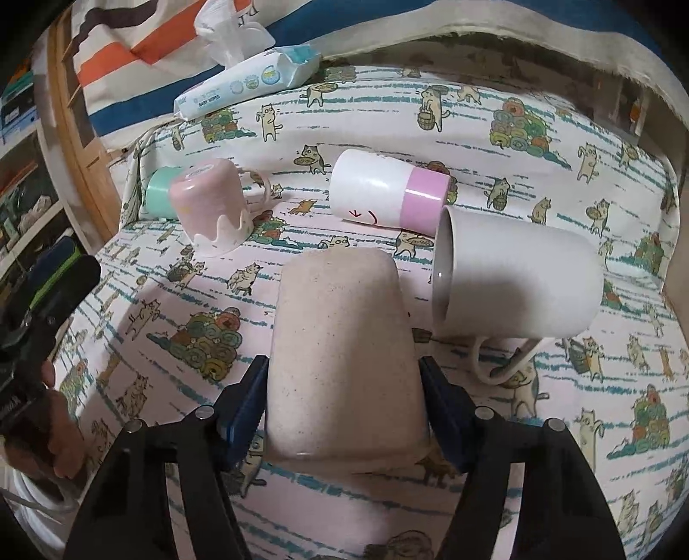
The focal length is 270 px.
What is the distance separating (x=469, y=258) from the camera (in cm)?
12.0

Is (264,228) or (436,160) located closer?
(436,160)

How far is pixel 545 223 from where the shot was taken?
26.5 cm

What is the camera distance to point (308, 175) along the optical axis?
0.326 meters

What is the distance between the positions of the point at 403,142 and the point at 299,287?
0.729 feet

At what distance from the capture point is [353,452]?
0.077m

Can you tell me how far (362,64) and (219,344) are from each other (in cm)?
41.5

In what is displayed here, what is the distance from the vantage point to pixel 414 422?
8.3 cm

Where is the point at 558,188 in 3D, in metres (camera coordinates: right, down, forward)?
(0.257, -0.124, 0.223)

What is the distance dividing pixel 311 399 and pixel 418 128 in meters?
0.272

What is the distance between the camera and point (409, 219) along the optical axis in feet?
0.761

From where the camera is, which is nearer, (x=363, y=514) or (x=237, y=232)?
(x=363, y=514)

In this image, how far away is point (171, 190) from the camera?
226mm

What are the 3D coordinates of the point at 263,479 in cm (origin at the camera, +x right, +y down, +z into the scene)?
(-4.6, 10.7, 11.7)

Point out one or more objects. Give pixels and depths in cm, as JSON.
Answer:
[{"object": "beige speckled cup", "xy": [345, 358], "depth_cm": 9.9}, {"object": "white mug", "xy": [517, 284], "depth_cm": 11.7}]

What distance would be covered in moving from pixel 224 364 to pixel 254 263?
0.374 feet

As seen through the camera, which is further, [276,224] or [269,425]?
[276,224]

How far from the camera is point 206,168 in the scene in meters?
0.236
